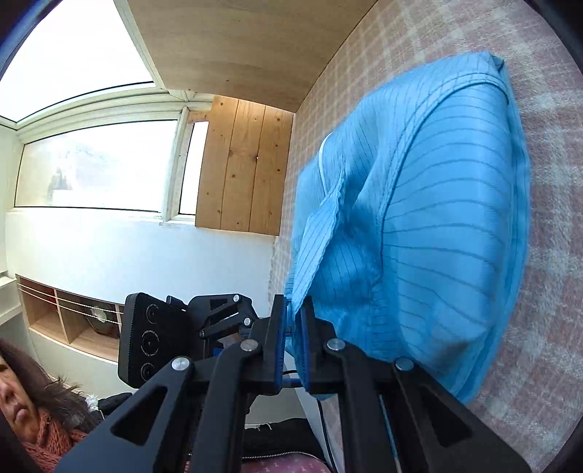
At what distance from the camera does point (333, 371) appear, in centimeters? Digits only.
6.8
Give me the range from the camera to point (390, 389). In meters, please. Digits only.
0.062
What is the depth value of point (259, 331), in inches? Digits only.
3.7
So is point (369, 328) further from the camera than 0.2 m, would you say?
no
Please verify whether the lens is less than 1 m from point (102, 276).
yes
